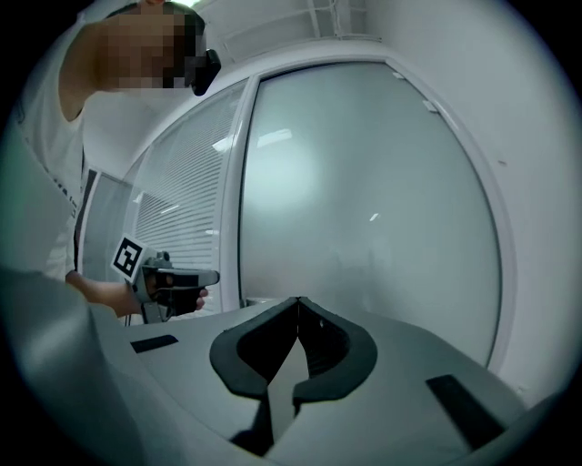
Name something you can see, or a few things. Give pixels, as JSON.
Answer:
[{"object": "glass door", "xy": [364, 209]}]

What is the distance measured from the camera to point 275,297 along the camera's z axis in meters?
0.37

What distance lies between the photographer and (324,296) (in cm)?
34.3

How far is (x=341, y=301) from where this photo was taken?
330 millimetres

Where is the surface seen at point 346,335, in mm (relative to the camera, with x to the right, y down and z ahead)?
(27, 52, 54)

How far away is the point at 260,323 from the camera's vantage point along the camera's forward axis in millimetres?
67

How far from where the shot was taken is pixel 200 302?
0.703ft

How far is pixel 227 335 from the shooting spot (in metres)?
0.05

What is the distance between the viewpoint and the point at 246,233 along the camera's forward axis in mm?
427

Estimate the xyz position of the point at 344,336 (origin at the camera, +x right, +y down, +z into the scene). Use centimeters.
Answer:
(2.6, 5.3, 5.5)

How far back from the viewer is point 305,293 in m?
0.36
